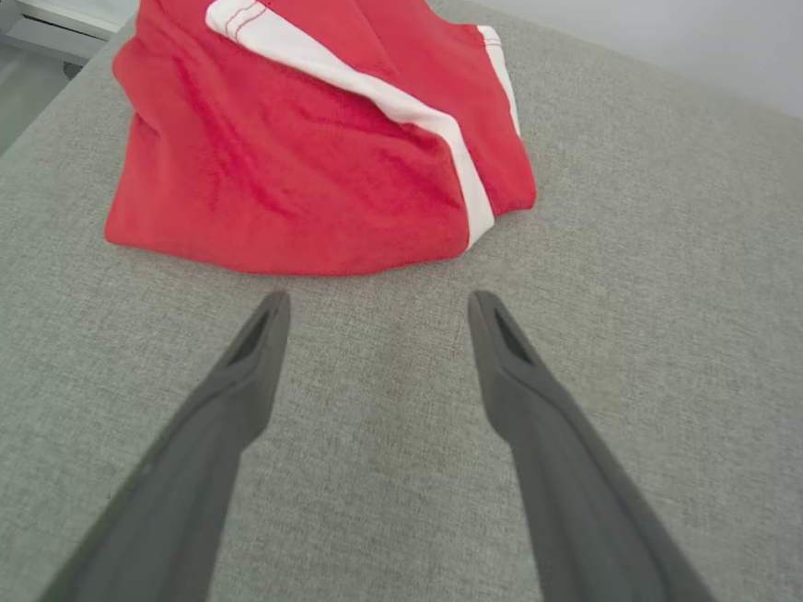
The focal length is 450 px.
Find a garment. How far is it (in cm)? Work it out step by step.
Position in the image: (311, 123)
Opposite edges: (128, 98), (516, 117)
Apparent span = sqrt((516 - 128)**2 + (117 - 98)**2) = 388 px
True span ~ 16.2 cm
Distance = focal length * true span / apparent span = 450 * 16.2 / 388 = 18.8 cm
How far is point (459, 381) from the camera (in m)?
0.159
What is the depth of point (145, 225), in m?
0.166
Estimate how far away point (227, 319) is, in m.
0.165
